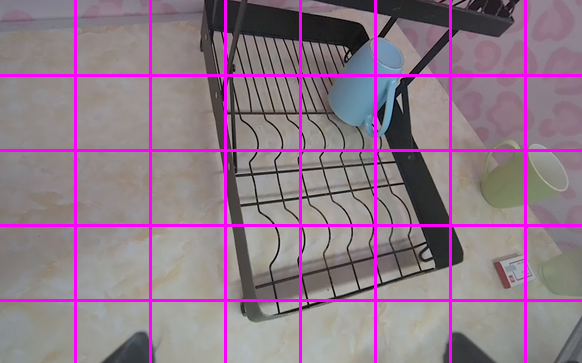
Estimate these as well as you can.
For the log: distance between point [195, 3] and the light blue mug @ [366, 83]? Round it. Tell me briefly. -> Straight-line distance, point [195, 3] to the light blue mug @ [366, 83]: 13 inches.
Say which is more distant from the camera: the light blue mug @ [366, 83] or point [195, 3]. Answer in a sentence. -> Given the light blue mug @ [366, 83] and point [195, 3], the farther one from the lens is point [195, 3].
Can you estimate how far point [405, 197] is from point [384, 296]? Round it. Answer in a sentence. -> distance from point [384, 296] to point [405, 197] is roughly 6 inches
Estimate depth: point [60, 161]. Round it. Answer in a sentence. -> From where the picture was taken, point [60, 161] is about 13 inches away.
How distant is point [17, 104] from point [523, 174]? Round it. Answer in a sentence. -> Point [523, 174] and point [17, 104] sit about 28 inches from each other.
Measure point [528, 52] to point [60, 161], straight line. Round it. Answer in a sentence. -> Measured point to point, point [528, 52] and point [60, 161] are 31 inches apart.
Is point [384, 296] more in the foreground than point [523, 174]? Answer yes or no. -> Yes
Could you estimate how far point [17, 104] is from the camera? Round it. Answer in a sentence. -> Point [17, 104] appears at a camera distance of 14 inches.
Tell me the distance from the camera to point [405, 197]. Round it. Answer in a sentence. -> The distance from the camera to point [405, 197] is 18 inches.
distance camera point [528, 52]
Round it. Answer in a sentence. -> Point [528, 52] is at a depth of 23 inches.
